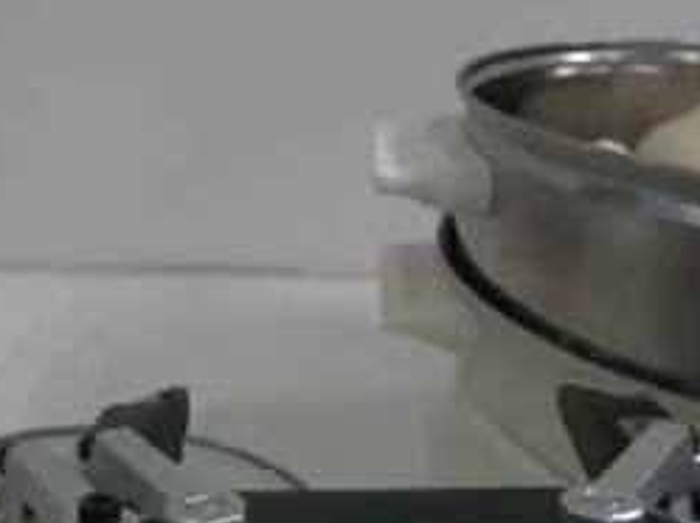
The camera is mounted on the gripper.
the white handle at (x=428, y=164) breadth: 0.044 metres
